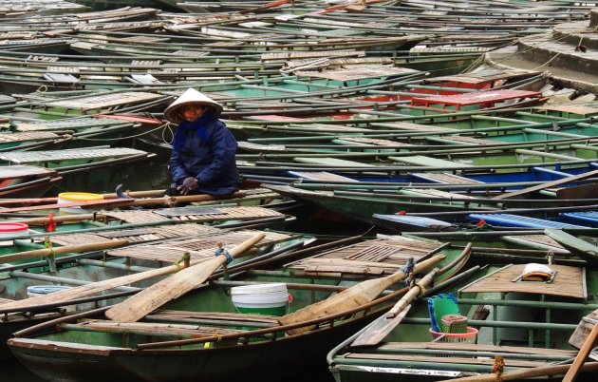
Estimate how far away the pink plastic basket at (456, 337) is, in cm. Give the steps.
Opposite edges: (429, 332), (478, 334)
True size ≈ 31.6 cm
Size in pixels = √((478 − 429)² + (334 − 332)²) = 49 px
Focal length ≈ 1280 px
Depth = focal length × true size / size in pixels = 1280 × 31.6 / 49 = 825.5 cm
